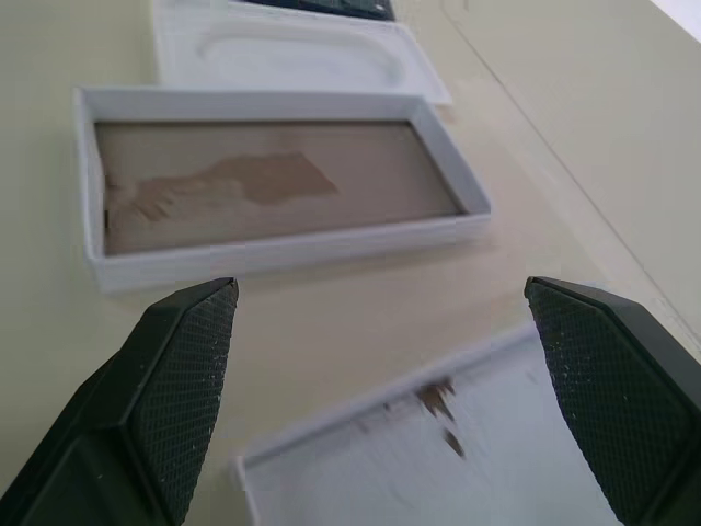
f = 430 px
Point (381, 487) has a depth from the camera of 14.7 cm.
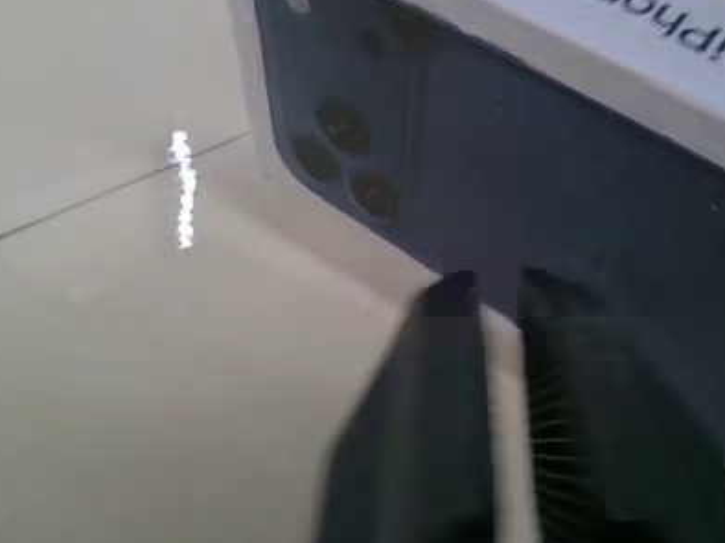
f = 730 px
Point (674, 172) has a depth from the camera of 11.8 cm.
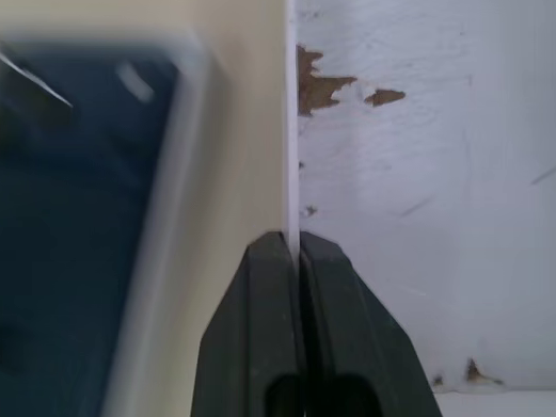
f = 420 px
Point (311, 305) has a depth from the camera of 7.0 cm.
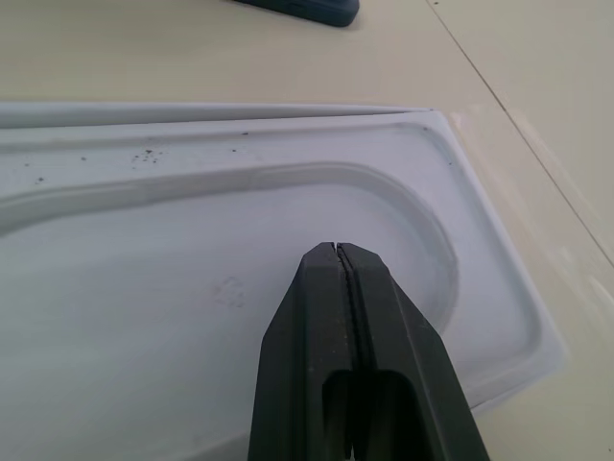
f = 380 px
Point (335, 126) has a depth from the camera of 13.2 cm.
